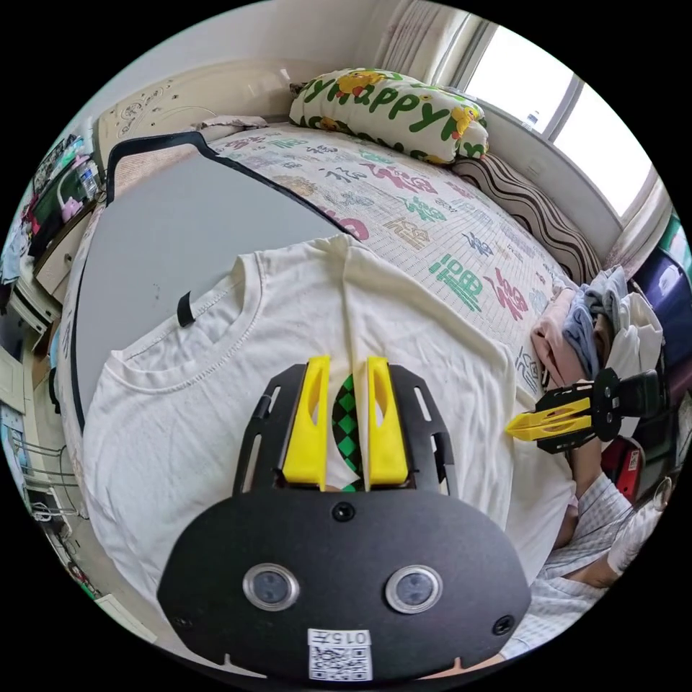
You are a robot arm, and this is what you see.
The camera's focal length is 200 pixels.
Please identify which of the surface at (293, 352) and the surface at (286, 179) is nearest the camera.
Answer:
surface at (293, 352)
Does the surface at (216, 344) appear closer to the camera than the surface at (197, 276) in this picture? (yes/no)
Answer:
Yes
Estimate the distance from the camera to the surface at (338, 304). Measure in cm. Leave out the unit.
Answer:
20.0
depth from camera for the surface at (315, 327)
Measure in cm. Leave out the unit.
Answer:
18.6
